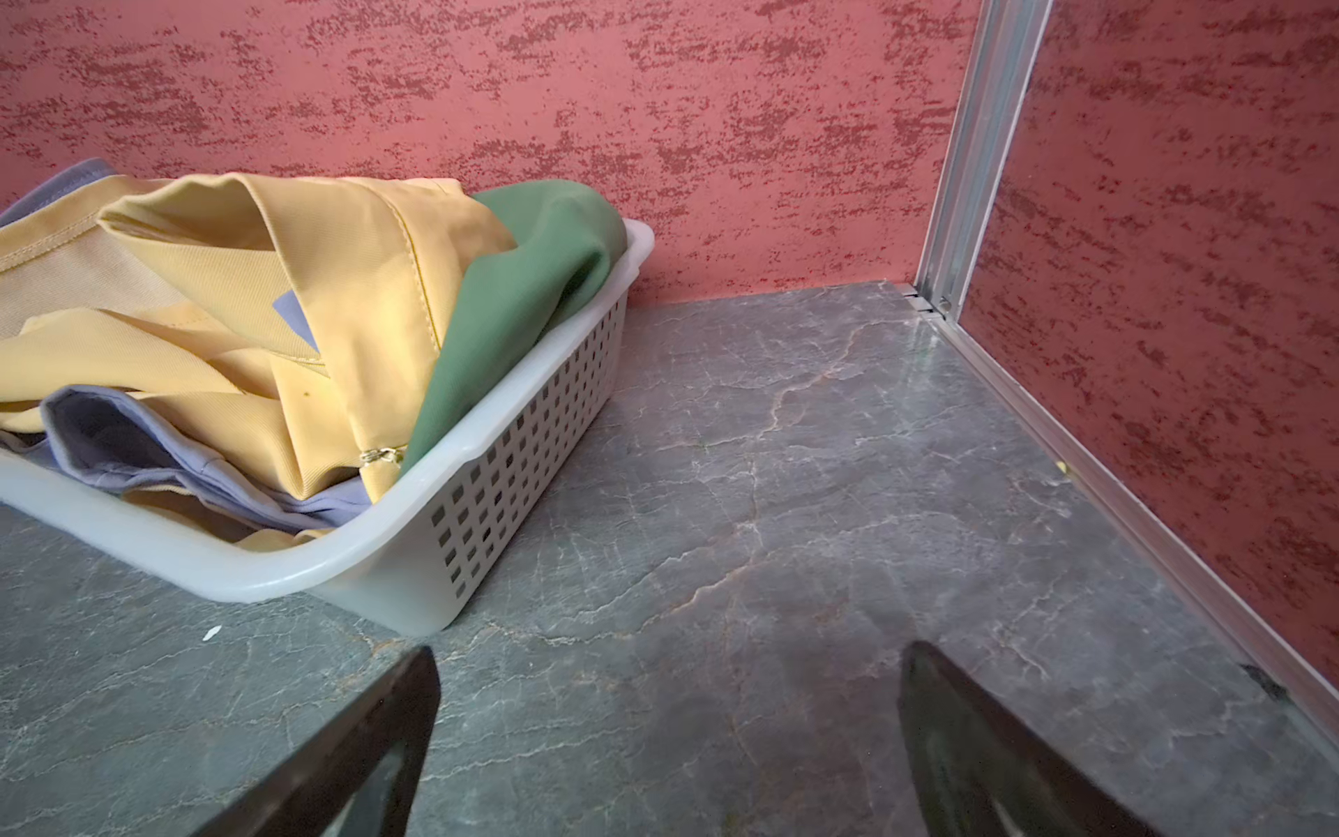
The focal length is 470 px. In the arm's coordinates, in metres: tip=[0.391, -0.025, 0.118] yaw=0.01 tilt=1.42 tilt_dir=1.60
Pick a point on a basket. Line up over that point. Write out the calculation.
Basket: at (402, 565)
Where the gripper would land: below the image
Offset right in the image ≈ -0.094 m
Offset up in the image ≈ 0.059 m
Image right, in the arm's axes = (cos(yaw), sin(yaw)) = (cos(0.01), sin(0.01)) = (1.000, 0.010)
Image up, in the arm's axes = (-sin(yaw), cos(yaw)) = (-0.010, 1.000)
Move = offset right × image right + offset up × image up = -0.094 × (1.000, 0.010) + 0.059 × (-0.010, 1.000) = (-0.095, 0.058) m
New position = tip + move = (0.391, -0.025) + (-0.095, 0.058) = (0.296, 0.033) m
Length of the move = √((-0.095)² + 0.058²) = 0.111 m
Lined up before moving (within 0.02 m)? 0.111 ≥ 0.02, so no
